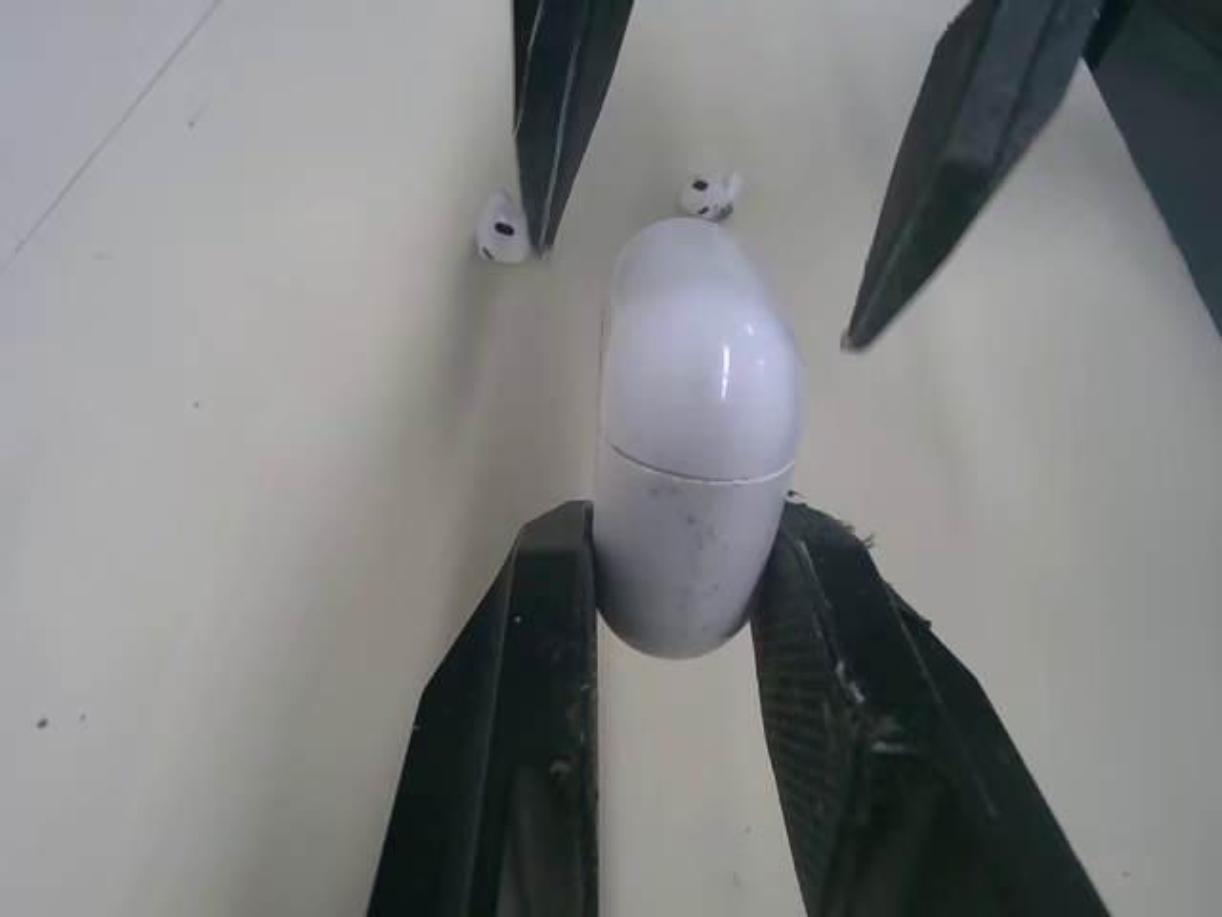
the white earbud case width - 1.9 centimeters
the white earbud case length - 4.8 centimeters
camera depth of the white earbud case - 6.9 centimeters
